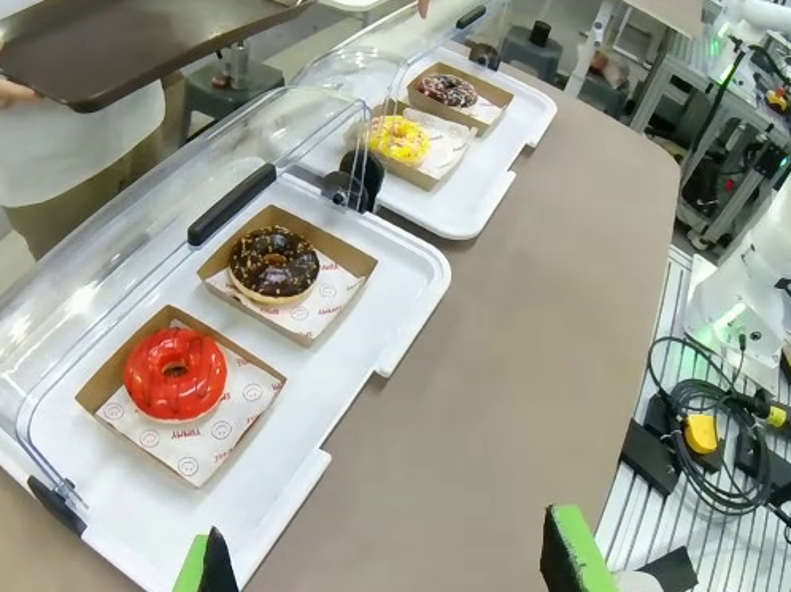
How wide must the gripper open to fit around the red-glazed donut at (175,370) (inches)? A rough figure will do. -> 4 inches.
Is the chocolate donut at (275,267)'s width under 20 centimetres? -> Yes.
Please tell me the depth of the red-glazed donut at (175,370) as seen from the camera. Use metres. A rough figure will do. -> 0.50 metres.
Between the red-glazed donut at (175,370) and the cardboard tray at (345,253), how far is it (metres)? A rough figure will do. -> 0.23 metres.
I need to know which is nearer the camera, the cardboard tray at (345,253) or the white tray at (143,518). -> The white tray.
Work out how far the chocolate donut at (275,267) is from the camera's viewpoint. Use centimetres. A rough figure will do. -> 58 centimetres.
